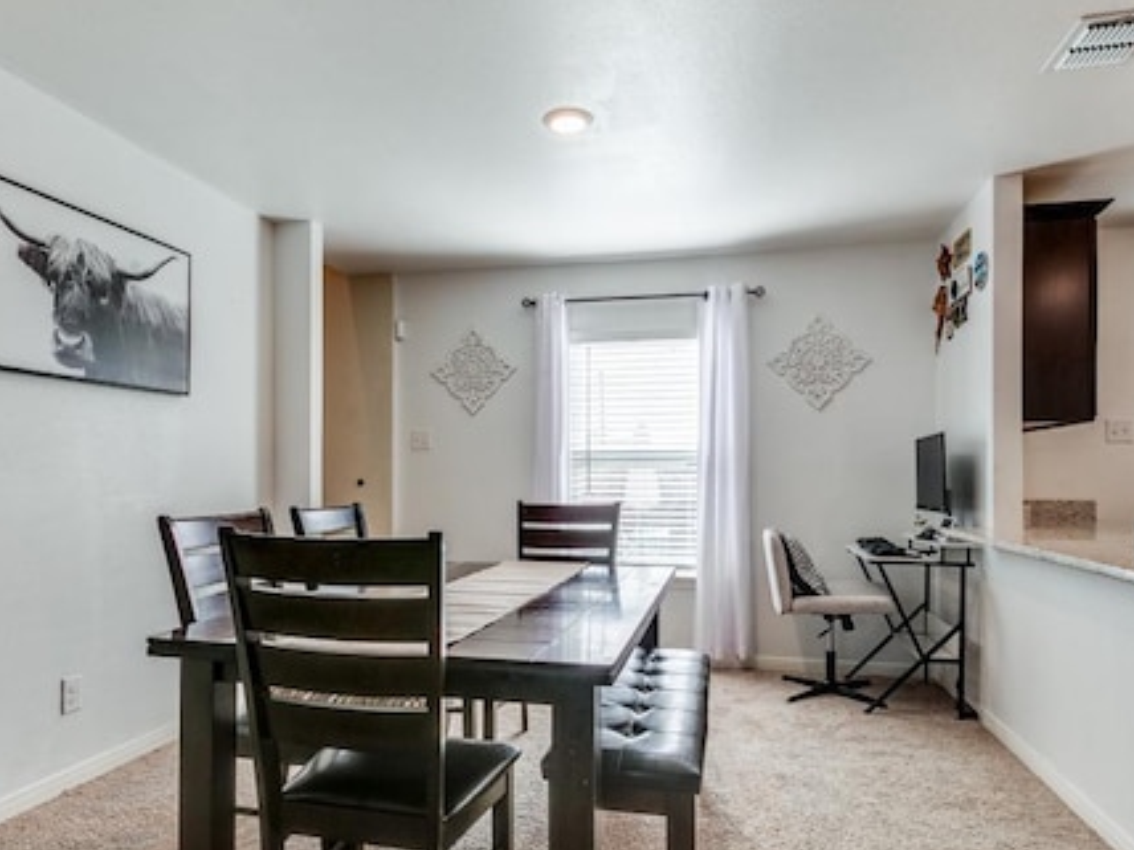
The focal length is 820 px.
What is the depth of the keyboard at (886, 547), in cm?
402.3
